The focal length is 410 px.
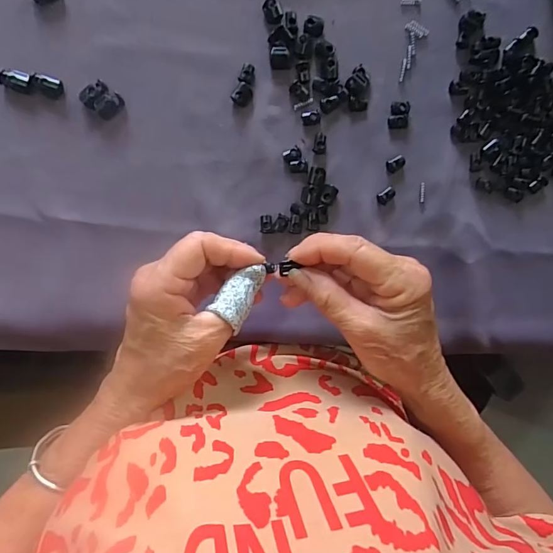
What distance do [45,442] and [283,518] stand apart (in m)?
0.169

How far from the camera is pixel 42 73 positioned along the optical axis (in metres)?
0.298

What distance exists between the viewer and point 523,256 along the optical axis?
1.098 ft

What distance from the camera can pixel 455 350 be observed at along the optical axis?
34.9cm

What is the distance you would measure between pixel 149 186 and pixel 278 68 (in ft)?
0.429

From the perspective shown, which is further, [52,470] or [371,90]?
[371,90]

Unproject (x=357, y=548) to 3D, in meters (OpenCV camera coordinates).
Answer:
(0.034, 0.116, 0.174)

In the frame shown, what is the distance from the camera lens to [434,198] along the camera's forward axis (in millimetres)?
330

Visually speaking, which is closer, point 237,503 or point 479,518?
point 237,503

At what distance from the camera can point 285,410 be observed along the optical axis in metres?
0.262

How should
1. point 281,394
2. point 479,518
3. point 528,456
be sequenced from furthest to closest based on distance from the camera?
point 528,456
point 281,394
point 479,518

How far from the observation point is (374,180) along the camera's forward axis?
32.7 centimetres

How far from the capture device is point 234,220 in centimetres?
32.2

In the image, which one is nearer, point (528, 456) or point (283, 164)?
point (283, 164)

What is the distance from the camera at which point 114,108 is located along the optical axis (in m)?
0.304

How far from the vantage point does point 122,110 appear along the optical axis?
0.306 meters

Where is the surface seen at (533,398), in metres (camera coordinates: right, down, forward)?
(0.590, 0.279, 0.942)

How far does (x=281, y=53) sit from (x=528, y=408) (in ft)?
3.252

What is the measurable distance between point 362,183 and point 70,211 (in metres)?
0.221

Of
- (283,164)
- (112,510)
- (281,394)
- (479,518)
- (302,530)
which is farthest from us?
(283,164)

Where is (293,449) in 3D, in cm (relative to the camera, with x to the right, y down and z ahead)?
(0.9, 9.7, 23.0)

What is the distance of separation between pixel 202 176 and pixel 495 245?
0.241 m

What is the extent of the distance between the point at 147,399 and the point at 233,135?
0.651 feet
